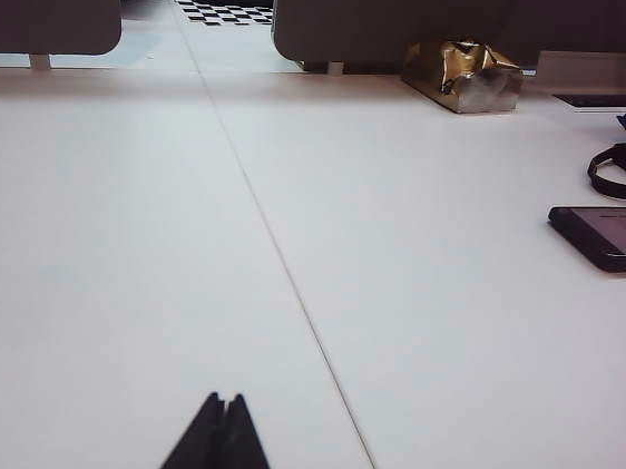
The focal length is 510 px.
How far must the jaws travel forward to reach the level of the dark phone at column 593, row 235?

28.0 cm

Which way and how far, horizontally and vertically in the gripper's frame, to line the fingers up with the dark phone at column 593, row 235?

right: 25.4 cm / down: 14.0 cm

